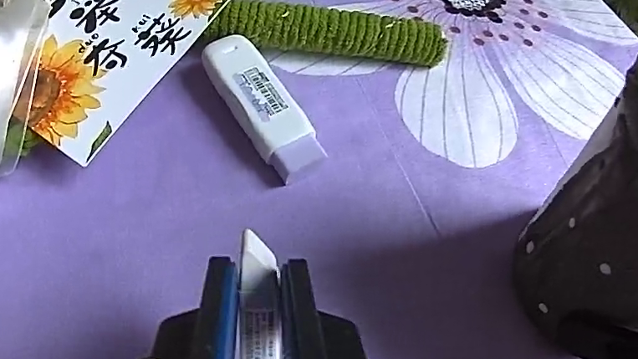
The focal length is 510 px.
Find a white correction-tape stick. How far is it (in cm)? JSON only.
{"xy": [278, 129], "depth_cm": 20.9}
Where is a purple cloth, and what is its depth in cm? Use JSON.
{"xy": [60, 287], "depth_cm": 18.4}
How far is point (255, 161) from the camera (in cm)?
21.7
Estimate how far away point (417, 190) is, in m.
0.208
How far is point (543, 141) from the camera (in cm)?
22.0
